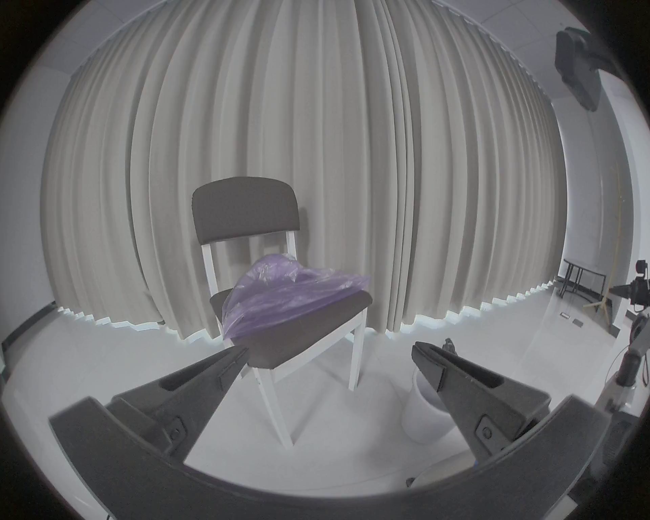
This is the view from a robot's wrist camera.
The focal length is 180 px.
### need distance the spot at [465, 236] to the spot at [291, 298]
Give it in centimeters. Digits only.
111.5

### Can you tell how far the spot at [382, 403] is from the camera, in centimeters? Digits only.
54.1

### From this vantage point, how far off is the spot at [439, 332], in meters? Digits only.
0.935

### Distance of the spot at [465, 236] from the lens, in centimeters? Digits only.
91.4

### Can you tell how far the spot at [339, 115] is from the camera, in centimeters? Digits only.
68.7

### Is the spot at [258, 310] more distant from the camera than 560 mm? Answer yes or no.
No.

